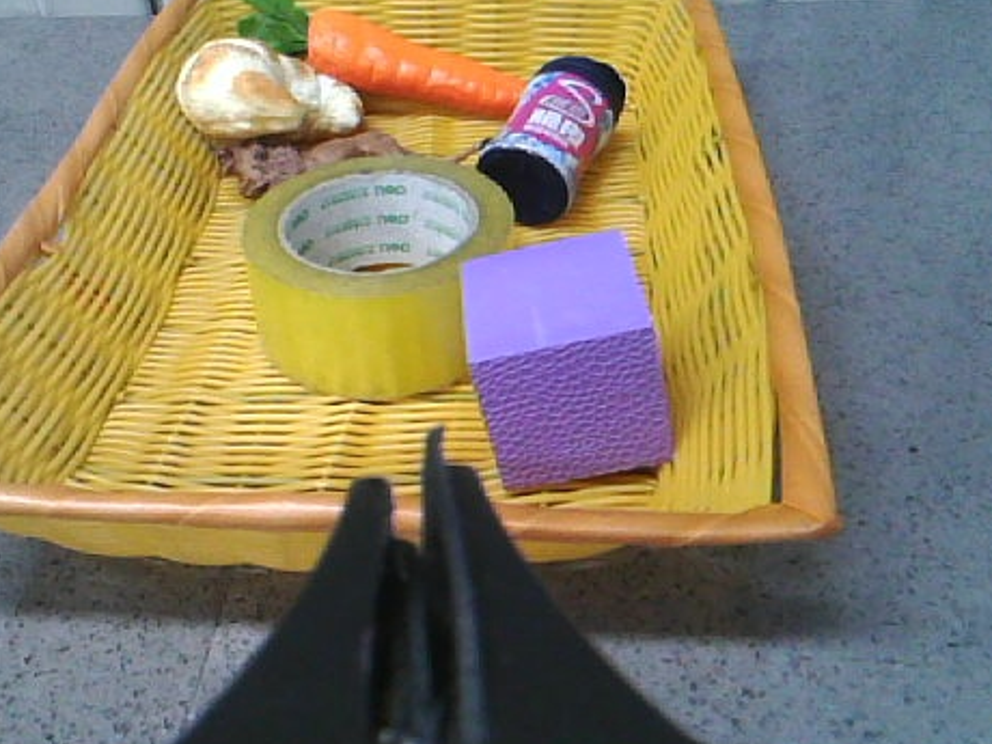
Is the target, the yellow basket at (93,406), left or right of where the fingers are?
left
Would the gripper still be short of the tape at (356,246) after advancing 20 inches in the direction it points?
no
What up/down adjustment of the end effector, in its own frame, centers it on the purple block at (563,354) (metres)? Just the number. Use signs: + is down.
+0.072
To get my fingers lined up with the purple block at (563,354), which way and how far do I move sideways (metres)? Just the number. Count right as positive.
+0.048
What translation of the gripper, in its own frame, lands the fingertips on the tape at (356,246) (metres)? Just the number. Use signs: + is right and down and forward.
[-0.023, +0.089, +0.351]
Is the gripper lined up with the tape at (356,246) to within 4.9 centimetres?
no
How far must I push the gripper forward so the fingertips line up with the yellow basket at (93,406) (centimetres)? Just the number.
26.6
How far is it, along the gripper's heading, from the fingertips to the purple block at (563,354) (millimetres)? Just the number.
203
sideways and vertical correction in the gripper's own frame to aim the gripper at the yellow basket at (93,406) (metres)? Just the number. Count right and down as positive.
[-0.122, +0.124]
